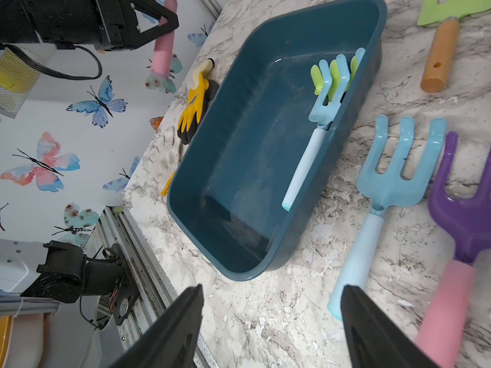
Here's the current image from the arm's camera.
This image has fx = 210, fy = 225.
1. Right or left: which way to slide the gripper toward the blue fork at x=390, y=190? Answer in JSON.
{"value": "right"}
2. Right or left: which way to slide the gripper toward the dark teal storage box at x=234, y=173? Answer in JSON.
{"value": "left"}
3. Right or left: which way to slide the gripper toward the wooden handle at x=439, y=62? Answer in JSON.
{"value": "right"}
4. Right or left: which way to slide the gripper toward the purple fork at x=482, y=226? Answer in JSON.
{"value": "right"}
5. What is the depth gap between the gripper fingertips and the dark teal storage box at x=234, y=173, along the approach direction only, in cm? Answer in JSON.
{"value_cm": 27.9}
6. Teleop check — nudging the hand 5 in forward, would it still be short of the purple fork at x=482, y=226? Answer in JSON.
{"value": false}
